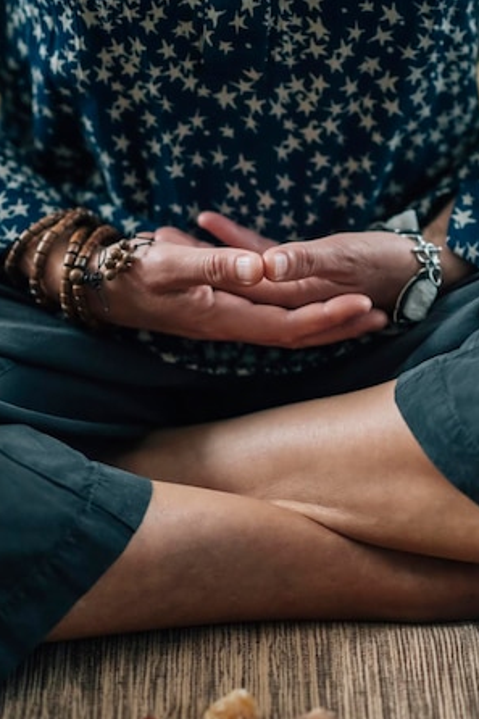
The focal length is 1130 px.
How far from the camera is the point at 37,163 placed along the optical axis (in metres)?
1.08

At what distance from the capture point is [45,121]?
1020mm

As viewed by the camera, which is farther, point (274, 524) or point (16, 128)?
point (16, 128)

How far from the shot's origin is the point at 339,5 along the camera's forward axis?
3.06 feet

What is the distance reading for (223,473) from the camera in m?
0.96

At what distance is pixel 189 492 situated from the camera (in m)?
0.87

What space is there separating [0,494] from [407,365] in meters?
0.37

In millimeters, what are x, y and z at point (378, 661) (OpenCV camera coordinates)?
(104, 227, 845)

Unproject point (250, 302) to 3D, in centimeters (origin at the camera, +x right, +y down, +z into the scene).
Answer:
(1, -5, 93)

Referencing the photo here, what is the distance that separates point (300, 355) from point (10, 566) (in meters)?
0.33

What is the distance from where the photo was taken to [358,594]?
0.88 metres

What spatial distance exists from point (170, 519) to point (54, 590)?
0.33 feet

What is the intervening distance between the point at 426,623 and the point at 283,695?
0.46 ft

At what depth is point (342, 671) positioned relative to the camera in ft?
2.74

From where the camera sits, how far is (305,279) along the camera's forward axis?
36.5 inches

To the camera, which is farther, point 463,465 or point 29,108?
point 29,108

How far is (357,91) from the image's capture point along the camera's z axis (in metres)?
0.97

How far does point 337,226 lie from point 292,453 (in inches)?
8.9

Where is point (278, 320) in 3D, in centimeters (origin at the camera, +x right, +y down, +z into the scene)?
(3, -3, 92)

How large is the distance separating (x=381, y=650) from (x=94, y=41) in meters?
0.55
